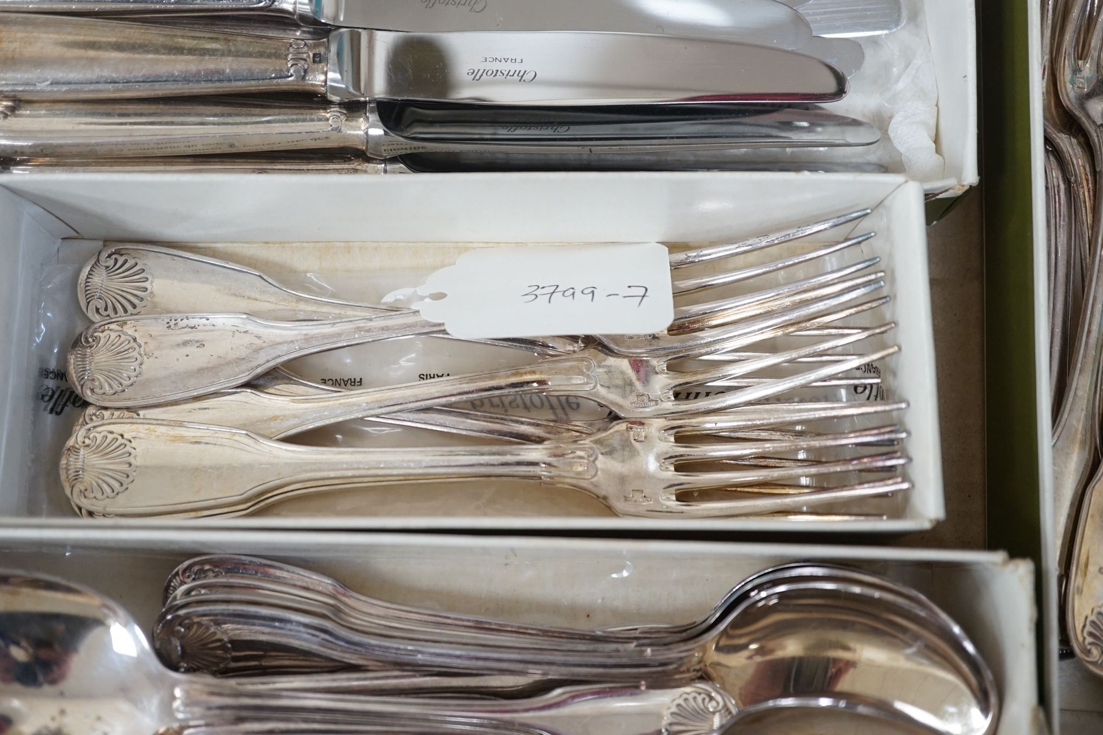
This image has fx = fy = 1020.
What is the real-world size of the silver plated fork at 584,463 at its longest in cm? 20.1 cm
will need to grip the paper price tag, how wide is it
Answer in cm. 2.1 cm
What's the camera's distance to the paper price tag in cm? 24.6 cm
